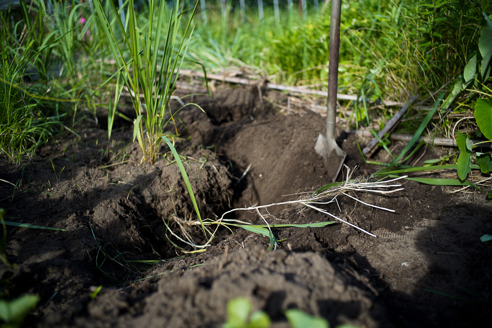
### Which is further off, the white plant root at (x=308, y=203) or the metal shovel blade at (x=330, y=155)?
The metal shovel blade.

